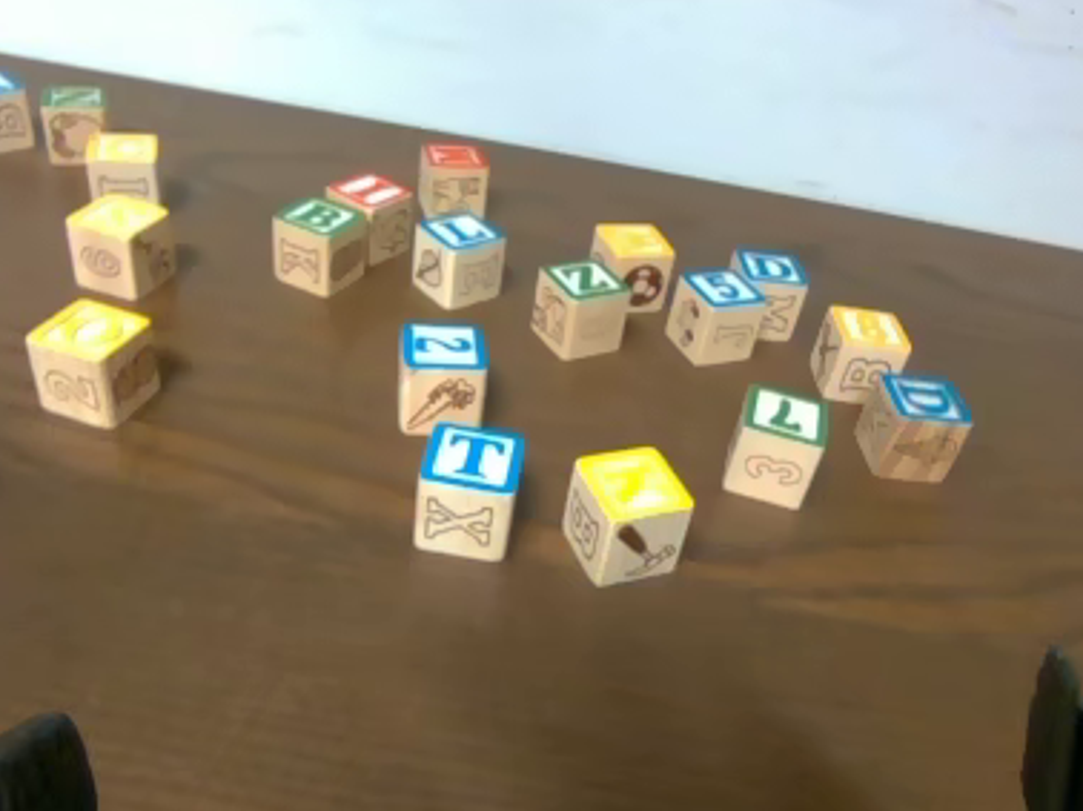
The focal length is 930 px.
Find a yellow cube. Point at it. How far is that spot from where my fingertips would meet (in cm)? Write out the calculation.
Where the fingertips would meet: at (548, 798), depth ≈ 9.5 cm
Yellow cube: at (626, 502), depth ≈ 28.4 cm
Ahead = object depth - fingertip depth = 28.4 - 9.5 = 18.9 cm
Right of the fingertips ≈ 2.3 cm
Down from the fingertips ≈ -2.1 cm
Total distance = √(ahead² + right² + down²) = √(18.9² + 2.3² + (-2.1)²) = 19.2 cm
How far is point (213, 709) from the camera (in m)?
0.244
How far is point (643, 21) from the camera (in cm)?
52.1
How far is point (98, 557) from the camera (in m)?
0.278
